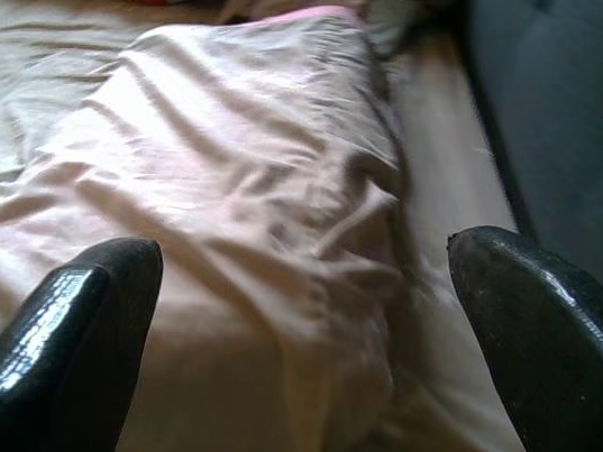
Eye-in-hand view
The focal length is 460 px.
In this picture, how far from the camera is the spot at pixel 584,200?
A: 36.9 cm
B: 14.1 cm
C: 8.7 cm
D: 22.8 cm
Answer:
A
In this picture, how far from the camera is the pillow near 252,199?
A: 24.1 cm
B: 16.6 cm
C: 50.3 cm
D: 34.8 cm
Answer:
D
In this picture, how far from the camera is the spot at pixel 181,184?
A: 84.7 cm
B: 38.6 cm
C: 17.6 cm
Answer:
B
